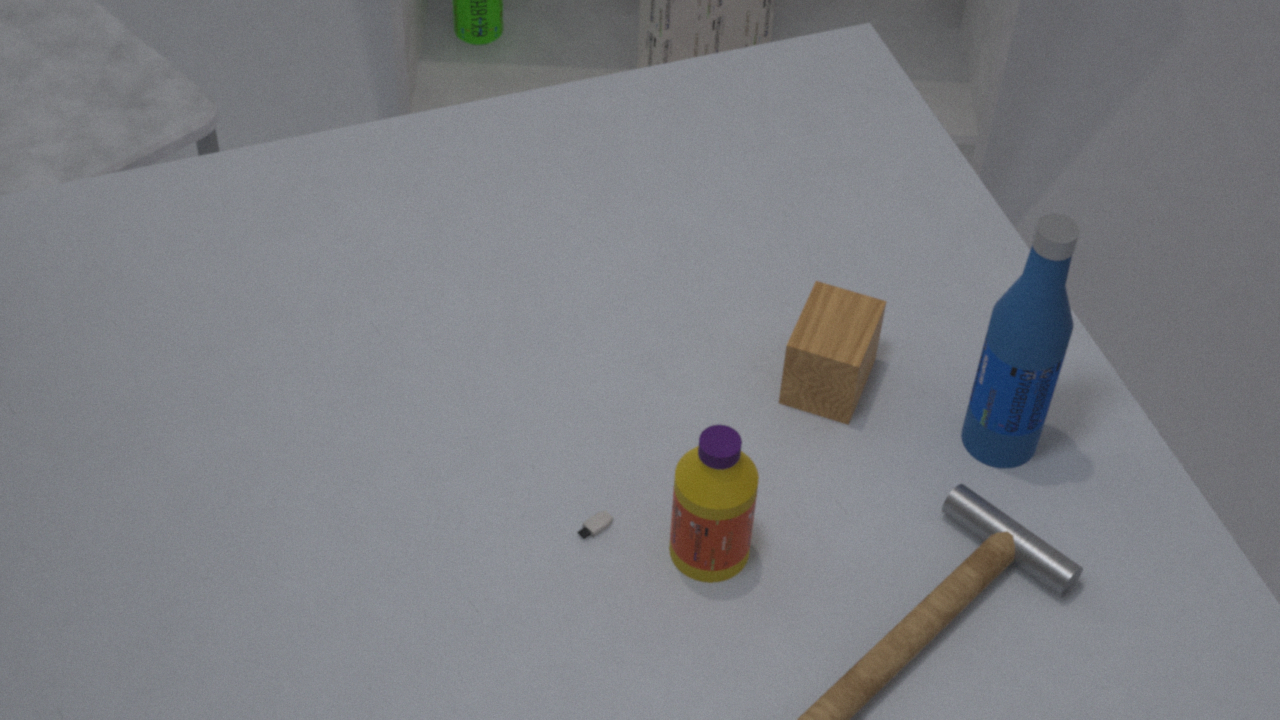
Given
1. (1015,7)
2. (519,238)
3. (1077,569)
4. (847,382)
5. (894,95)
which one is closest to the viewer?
(1077,569)

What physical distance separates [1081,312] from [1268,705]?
1.579 m

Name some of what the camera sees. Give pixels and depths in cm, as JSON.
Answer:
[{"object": "bottle", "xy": [713, 507], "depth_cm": 127.2}, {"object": "hammer", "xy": [948, 599], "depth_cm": 130.5}]

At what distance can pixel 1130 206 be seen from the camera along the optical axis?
2979mm

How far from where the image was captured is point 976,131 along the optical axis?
2584 mm

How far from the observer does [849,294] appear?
1447 mm

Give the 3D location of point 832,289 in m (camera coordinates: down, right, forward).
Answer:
(-0.056, 0.154, 1.450)

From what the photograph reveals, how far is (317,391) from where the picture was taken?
1.451 meters

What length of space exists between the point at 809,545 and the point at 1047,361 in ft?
0.731

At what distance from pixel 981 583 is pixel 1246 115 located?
2.079 meters

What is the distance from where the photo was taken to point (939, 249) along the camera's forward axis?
1.585 metres

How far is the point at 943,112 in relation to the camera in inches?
102.76

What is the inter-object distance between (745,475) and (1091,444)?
0.328 m

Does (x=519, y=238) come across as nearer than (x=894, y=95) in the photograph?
Yes

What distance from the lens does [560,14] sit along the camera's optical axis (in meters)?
2.735

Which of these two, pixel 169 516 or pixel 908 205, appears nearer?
pixel 169 516

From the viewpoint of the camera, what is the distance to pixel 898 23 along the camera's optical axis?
8.991ft

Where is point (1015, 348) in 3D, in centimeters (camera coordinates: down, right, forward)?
(-0.8, 27.4, 132.4)
